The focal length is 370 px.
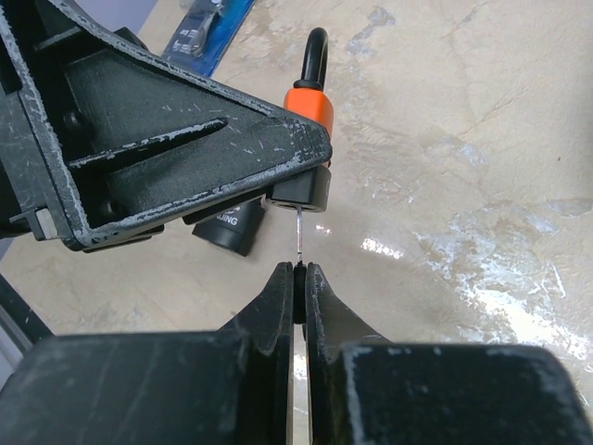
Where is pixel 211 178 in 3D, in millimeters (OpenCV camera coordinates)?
(-30, -16, 120)

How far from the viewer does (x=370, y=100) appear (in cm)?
33.3

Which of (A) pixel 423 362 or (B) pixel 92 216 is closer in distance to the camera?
(A) pixel 423 362

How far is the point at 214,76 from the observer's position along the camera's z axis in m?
0.42

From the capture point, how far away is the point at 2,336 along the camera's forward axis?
1.437 feet

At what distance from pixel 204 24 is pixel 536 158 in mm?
387

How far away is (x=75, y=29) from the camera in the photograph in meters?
0.11

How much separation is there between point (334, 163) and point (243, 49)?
199 mm

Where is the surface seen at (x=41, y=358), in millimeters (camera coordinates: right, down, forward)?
(-24, 12, 33)

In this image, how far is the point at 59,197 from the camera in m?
0.11

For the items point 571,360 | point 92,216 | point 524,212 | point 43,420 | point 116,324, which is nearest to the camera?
point 43,420

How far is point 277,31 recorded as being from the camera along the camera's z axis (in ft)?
1.33

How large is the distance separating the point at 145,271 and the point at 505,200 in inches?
13.44

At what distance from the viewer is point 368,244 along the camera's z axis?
29.5 cm

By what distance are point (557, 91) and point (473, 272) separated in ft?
0.50

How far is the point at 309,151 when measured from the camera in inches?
4.68

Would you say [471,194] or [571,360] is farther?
[471,194]

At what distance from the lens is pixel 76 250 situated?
11.0cm

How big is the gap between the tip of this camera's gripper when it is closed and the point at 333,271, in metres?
0.15

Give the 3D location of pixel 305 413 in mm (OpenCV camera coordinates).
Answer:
(1, 141, 277)

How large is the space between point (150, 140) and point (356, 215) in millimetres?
215

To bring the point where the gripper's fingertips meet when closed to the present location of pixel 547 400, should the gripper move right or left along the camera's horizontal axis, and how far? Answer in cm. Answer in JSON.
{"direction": "right", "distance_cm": 2.2}

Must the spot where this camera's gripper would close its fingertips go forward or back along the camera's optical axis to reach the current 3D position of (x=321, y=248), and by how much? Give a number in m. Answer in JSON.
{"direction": "forward", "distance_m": 0.160}

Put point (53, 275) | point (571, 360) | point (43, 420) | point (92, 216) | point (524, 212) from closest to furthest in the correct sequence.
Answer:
point (43, 420), point (92, 216), point (571, 360), point (524, 212), point (53, 275)

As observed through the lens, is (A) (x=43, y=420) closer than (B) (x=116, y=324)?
Yes

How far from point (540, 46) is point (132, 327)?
44.4 centimetres

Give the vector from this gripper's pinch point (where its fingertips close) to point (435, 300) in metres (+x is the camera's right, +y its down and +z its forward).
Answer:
(0.097, 0.035, 0.114)
